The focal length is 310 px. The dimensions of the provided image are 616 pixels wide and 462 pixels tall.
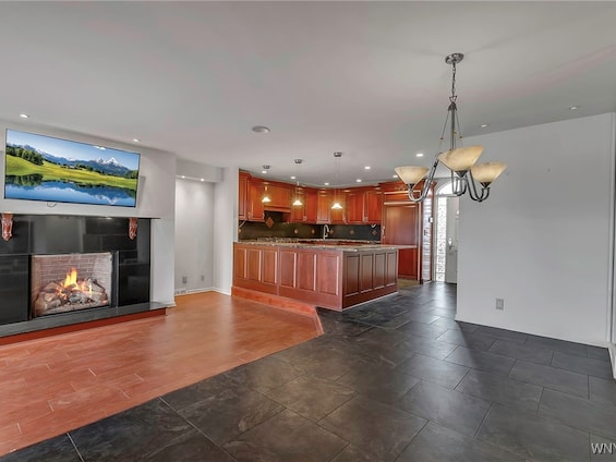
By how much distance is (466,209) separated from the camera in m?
4.02

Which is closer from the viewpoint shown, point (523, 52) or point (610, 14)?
point (610, 14)

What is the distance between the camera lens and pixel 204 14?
174cm

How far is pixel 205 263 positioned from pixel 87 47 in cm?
485

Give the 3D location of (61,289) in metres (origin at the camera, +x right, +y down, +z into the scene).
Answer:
(-3.42, 0.81, 4.25)

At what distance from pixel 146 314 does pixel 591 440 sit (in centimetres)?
485

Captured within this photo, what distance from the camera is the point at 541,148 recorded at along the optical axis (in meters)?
3.48

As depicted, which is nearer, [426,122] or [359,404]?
[359,404]

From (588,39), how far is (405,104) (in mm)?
1294

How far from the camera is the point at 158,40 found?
78.3 inches

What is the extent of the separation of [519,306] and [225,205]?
5.15 meters

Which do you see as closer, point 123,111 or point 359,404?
point 359,404

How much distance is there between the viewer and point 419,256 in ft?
23.7

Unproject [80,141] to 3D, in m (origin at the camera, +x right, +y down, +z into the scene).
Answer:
(-2.99, -1.18, 4.02)

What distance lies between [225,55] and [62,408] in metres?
2.79

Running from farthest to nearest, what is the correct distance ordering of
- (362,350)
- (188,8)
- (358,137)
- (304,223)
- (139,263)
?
(304,223) > (139,263) > (358,137) > (362,350) > (188,8)

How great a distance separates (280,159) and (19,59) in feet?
11.6

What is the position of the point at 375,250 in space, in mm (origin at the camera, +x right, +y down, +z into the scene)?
(1163, 326, 5259)

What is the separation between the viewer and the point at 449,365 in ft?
9.00

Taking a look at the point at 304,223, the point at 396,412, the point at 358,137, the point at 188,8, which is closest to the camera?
the point at 188,8

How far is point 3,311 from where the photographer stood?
3652 mm

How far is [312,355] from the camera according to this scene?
2.97m

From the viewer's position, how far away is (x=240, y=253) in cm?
610
